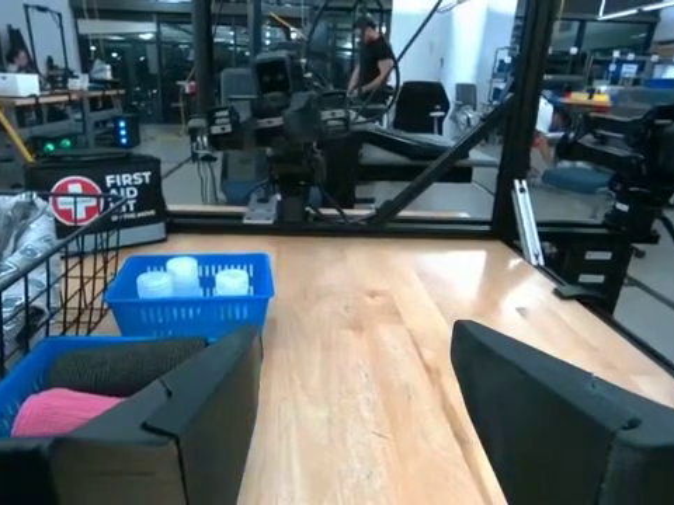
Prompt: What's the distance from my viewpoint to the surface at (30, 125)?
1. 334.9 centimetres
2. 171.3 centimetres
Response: 1

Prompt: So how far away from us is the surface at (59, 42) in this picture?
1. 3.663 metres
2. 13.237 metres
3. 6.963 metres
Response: 1

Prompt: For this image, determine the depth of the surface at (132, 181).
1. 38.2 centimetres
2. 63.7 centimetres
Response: 2

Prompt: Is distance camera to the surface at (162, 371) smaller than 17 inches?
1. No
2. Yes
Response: 2

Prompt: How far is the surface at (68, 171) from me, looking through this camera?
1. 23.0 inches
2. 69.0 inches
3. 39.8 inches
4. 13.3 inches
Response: 1

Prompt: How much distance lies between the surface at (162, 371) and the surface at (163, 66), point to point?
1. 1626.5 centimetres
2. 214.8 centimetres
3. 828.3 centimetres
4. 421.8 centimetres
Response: 4

